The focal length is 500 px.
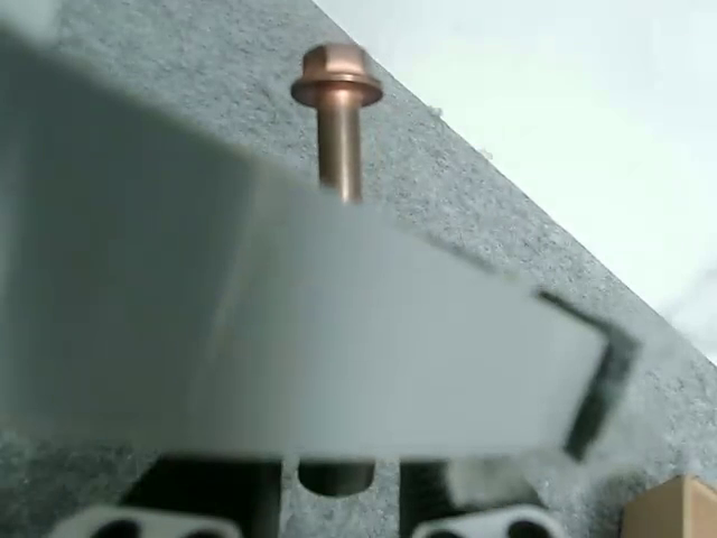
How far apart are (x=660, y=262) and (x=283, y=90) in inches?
12.83

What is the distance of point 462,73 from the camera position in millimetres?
453

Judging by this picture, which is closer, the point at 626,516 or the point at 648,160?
the point at 626,516

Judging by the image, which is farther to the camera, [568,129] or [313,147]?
[568,129]

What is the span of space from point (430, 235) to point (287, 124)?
0.124 metres

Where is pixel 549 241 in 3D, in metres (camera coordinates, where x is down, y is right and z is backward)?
(-0.023, 0.146, -0.417)

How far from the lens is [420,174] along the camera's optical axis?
1.280ft

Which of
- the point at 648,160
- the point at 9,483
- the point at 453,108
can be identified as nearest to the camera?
the point at 9,483

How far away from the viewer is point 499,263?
0.358 metres

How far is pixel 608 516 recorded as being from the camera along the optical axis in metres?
0.252

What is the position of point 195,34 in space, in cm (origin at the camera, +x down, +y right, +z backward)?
(-17.1, -12.8, -36.9)

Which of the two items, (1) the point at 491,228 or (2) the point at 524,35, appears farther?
(2) the point at 524,35

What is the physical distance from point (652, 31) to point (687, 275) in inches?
7.31

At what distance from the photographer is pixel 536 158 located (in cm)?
44.0

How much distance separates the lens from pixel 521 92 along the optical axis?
1.411 ft

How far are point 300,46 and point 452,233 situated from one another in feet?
0.723

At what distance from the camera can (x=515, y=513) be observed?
0.072 metres

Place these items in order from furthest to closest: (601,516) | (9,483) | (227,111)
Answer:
1. (227,111)
2. (601,516)
3. (9,483)

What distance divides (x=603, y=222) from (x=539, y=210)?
52 mm

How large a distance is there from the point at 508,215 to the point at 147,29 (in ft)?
0.971

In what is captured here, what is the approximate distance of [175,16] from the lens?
1.215 feet

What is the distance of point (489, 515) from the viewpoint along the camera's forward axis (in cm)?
7.1

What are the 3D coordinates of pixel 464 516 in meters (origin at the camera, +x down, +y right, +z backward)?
(0.034, 0.013, -0.071)
